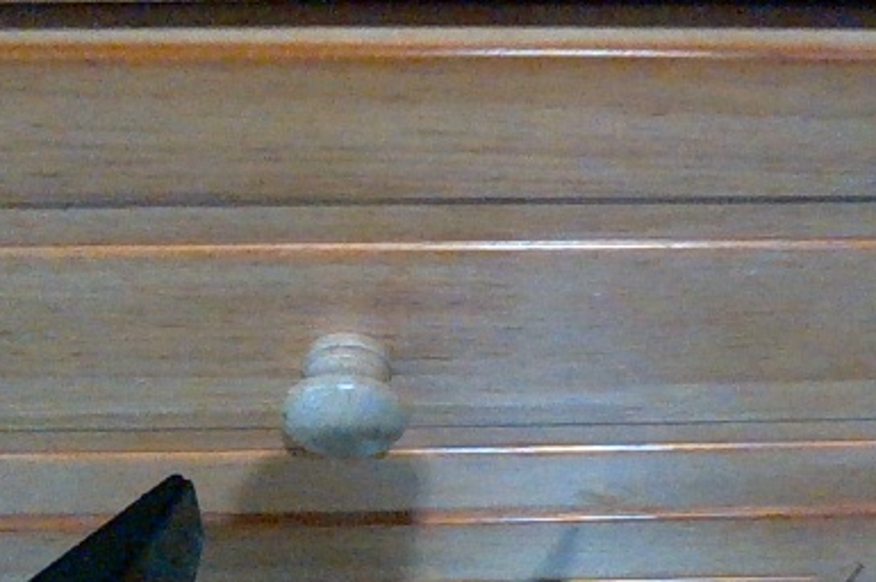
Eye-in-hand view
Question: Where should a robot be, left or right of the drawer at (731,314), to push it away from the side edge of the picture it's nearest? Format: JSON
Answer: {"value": "right"}

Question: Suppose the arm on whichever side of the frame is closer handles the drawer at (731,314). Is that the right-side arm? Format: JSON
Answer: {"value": "yes"}

